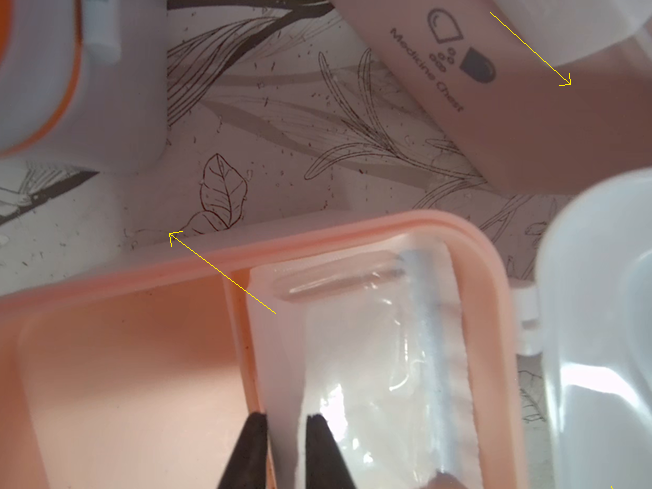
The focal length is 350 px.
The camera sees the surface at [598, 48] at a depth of 11.0 cm.
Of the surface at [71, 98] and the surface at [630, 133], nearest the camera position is the surface at [71, 98].
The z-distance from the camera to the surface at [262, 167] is 21.5 cm.
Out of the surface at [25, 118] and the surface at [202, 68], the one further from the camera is the surface at [202, 68].
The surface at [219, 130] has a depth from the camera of 20.7 cm.
